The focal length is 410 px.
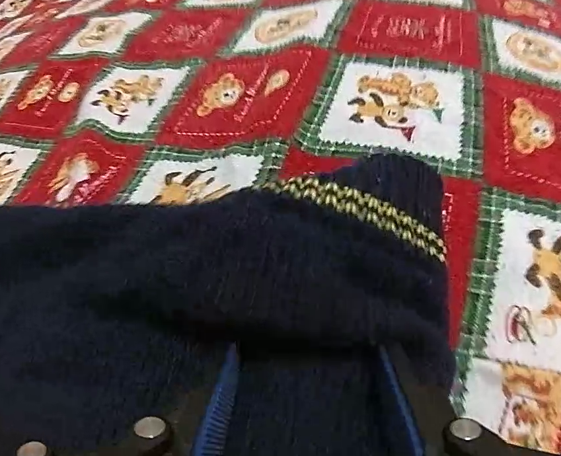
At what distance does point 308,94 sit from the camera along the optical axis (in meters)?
0.23

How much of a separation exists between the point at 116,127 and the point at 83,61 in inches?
5.21

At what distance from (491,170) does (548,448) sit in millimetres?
129

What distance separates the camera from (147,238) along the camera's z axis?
0.11 metres

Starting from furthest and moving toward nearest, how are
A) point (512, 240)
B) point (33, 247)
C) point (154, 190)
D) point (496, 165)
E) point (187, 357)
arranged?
point (154, 190) > point (496, 165) > point (512, 240) > point (33, 247) > point (187, 357)

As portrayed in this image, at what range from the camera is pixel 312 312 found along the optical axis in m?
0.10

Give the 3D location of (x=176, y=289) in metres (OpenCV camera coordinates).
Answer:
(-0.027, 0.016, 0.102)

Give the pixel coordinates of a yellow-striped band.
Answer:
[366,205]

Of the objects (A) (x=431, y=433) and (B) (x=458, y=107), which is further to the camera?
(B) (x=458, y=107)

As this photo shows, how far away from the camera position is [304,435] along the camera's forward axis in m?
0.09

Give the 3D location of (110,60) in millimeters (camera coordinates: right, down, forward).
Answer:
(-152, -150, 318)

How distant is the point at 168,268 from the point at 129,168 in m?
0.15

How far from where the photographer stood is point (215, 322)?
0.325ft

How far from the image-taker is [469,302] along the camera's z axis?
0.14 m

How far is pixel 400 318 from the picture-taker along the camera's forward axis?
102 millimetres

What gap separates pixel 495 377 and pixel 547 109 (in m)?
0.17

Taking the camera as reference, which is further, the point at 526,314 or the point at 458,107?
the point at 458,107

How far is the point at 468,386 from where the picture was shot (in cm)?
12.5
